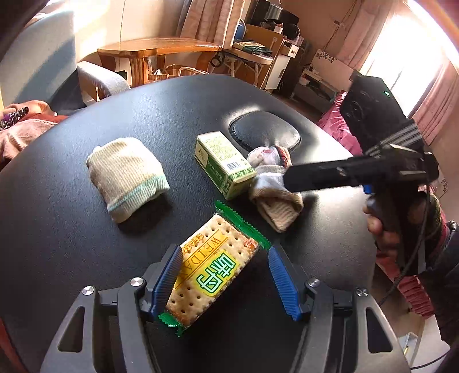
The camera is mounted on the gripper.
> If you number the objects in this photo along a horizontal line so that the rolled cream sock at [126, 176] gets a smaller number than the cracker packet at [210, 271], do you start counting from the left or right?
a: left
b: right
a
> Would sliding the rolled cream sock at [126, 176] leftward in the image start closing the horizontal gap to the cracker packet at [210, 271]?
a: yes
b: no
b
